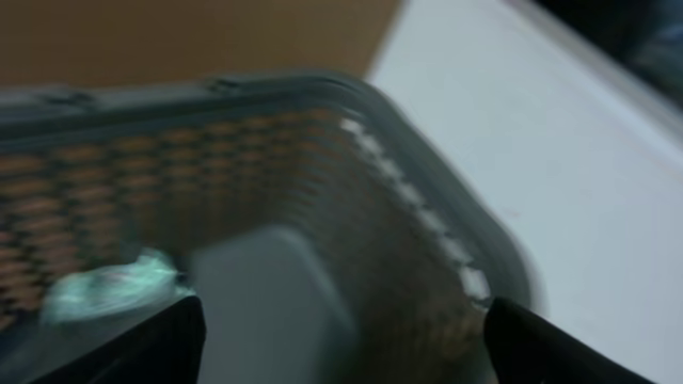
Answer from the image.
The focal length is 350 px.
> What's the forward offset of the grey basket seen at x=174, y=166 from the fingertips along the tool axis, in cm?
Approximately 22.7 centimetres
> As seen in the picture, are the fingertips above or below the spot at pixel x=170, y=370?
Above
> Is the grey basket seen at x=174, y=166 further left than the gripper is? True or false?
True
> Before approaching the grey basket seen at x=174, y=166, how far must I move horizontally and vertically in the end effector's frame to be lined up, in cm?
15.7 centimetres to the left and 4.7 centimetres down
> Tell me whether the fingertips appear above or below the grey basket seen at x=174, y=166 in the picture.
Below
